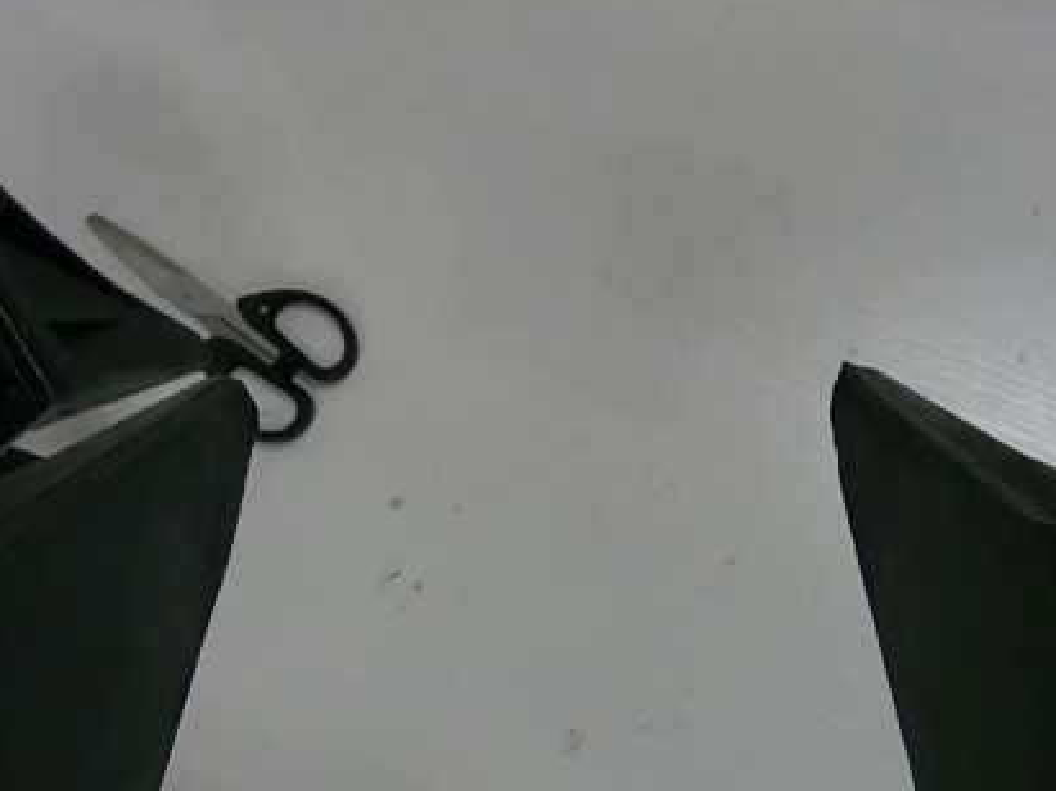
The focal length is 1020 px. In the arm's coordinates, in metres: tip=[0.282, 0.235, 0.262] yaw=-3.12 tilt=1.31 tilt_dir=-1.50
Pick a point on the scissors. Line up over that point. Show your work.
Scissors: at (247, 340)
Where the gripper would land: (689, 590)
Gap right in the picture ≈ -0.177 m
Gap up in the picture ≈ 0.105 m
Picture right, in the arm's axes = (cos(yaw), sin(yaw)) = (cos(-3.12), sin(-3.12)) = (-1.000, -0.022)
Picture up, in the arm's axes = (-sin(yaw), cos(yaw)) = (0.022, -1.000)
Move = gap right × picture right + gap up × picture up = -0.177 × (-1.000, -0.022) + 0.105 × (0.022, -1.000) = (0.179, -0.101) m
New position = tip + move = (0.282, 0.235) + (0.179, -0.101) = (0.461, 0.134) m
Length of the move = √(0.179² + (-0.101)²) = 0.206 m
Lined up already (within 0.02 m)? 0.206 ≥ 0.02, so no
